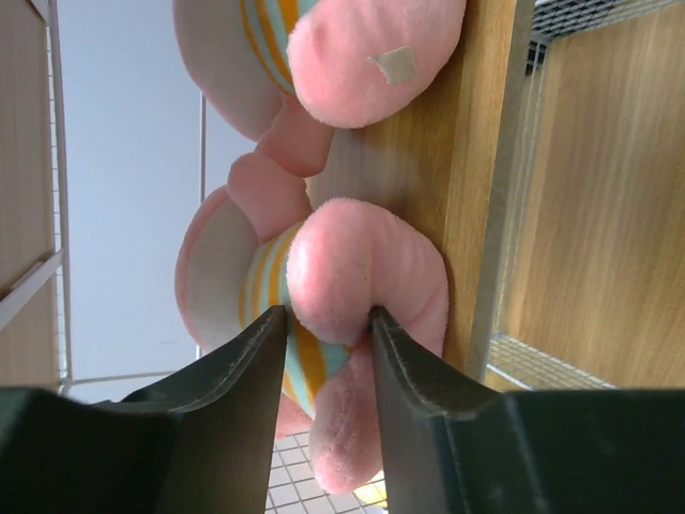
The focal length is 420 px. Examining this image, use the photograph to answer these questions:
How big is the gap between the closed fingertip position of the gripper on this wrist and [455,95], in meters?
0.094

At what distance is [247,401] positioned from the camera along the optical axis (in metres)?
0.091

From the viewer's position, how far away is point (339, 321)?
0.129m

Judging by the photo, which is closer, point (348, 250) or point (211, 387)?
point (211, 387)

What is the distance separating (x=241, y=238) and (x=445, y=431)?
0.158 meters

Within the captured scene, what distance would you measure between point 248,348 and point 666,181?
1.113ft

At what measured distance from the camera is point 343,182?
245mm

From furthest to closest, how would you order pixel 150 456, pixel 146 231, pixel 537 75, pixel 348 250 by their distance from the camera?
1. pixel 146 231
2. pixel 537 75
3. pixel 348 250
4. pixel 150 456

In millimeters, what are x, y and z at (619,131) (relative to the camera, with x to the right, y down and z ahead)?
(220, -105, 333)

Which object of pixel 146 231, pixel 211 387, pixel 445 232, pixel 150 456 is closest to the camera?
pixel 150 456

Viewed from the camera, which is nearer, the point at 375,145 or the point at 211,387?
the point at 211,387

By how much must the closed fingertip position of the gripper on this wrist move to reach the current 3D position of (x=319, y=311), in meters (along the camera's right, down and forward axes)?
(-0.001, -0.004, -0.023)

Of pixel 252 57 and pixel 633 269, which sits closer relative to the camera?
pixel 252 57

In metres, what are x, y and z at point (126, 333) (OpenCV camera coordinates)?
(-0.288, 0.094, 0.549)

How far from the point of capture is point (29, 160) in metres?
0.195

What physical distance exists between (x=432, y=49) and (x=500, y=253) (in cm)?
7.3

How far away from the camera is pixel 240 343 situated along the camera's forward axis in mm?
105

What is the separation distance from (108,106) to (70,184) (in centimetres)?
12.2

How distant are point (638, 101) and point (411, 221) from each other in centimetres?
26.2

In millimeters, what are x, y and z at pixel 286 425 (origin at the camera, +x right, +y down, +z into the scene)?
(-29, 80, 206)

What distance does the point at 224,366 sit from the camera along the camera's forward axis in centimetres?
9.0

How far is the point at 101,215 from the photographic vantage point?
0.551 metres

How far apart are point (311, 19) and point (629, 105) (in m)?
0.316

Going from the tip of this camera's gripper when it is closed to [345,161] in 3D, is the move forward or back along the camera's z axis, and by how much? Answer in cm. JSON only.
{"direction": "forward", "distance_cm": 9.3}

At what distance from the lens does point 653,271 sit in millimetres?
313

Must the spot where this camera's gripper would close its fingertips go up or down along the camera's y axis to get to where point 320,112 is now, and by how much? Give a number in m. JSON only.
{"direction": "up", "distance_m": 0.064}

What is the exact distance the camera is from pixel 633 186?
0.325 m
